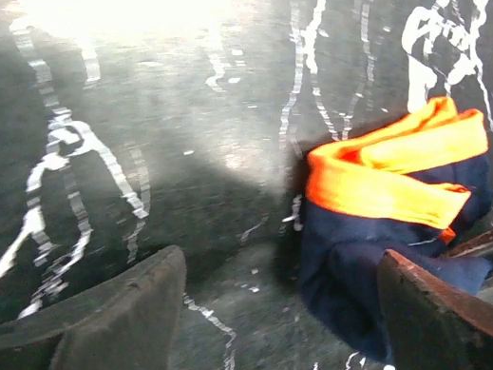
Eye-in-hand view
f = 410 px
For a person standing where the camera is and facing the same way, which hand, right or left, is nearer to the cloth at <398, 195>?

Right

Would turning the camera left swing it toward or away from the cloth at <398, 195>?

Away from

